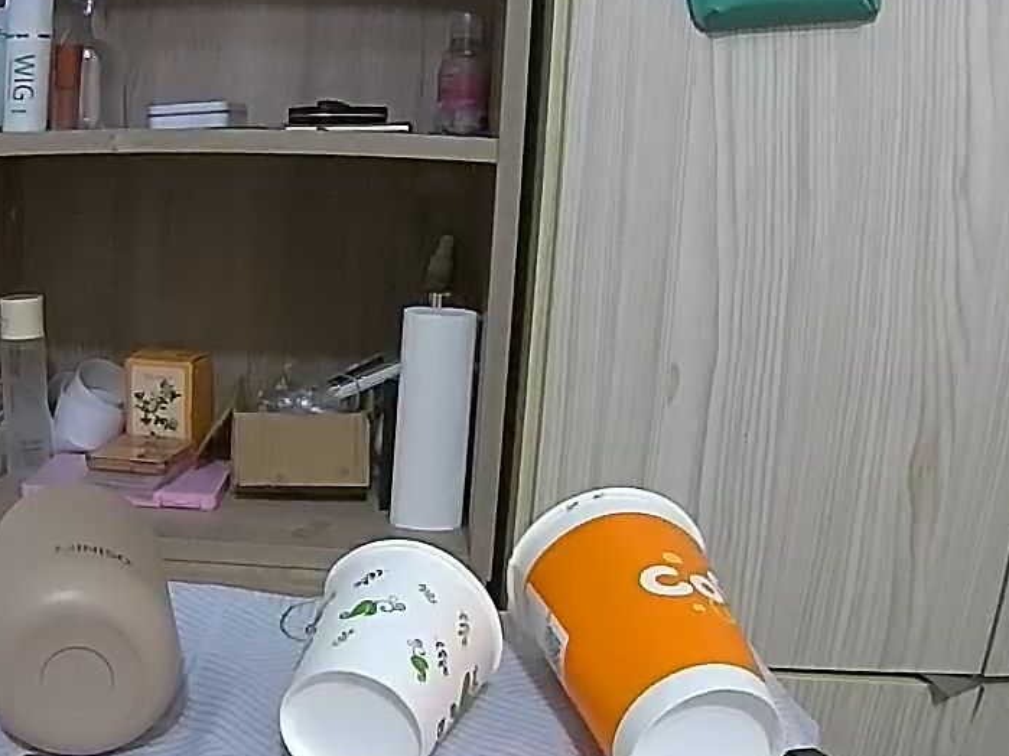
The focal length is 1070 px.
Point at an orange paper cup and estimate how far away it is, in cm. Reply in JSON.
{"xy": [638, 654], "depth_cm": 36.1}
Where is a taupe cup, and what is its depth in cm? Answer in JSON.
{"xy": [75, 639], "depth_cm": 34.7}
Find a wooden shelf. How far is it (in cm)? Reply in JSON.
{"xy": [214, 142], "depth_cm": 73.5}
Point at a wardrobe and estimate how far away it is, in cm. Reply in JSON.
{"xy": [1008, 240], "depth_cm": 66.1}
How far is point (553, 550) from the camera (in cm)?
43.4
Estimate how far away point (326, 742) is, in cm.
36.0
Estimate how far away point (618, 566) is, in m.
0.404
